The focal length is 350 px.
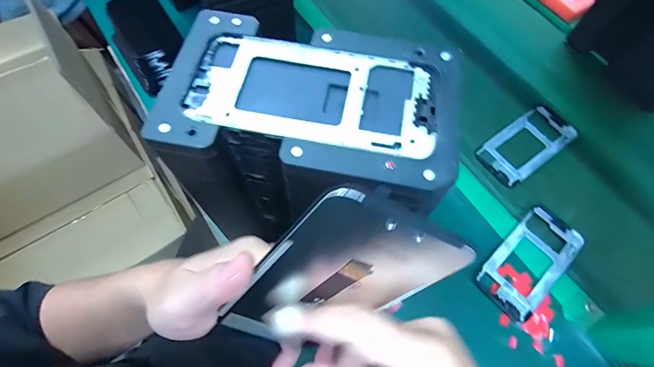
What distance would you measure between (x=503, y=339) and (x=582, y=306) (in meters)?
0.112

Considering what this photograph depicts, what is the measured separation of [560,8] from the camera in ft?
2.114

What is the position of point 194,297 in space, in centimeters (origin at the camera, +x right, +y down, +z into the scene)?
(-6.9, 6.0, 18.4)

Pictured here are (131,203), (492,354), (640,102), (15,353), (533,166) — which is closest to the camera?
(15,353)

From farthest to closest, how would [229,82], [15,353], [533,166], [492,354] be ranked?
[533,166]
[492,354]
[15,353]
[229,82]

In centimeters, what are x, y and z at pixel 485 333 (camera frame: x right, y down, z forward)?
(19.0, 17.9, 42.1)

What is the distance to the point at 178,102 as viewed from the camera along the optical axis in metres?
0.220

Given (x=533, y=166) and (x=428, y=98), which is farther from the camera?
(x=533, y=166)

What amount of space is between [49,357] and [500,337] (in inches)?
17.84

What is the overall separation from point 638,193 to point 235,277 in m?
0.677

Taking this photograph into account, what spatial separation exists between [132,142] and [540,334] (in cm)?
96.7

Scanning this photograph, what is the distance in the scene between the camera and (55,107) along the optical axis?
0.547m

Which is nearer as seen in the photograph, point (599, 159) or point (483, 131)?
point (483, 131)

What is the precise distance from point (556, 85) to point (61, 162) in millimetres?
929

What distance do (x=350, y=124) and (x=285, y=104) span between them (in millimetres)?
46

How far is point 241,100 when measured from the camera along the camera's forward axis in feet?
0.743

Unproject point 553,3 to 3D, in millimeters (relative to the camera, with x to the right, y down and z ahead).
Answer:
(418, -333, 652)

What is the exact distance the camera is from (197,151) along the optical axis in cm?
21.1

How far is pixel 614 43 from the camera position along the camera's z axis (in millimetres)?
579

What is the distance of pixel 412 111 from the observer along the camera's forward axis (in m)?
0.224

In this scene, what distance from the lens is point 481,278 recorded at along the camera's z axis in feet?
1.437

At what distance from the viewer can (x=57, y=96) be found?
53.3 centimetres

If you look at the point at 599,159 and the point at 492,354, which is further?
the point at 599,159
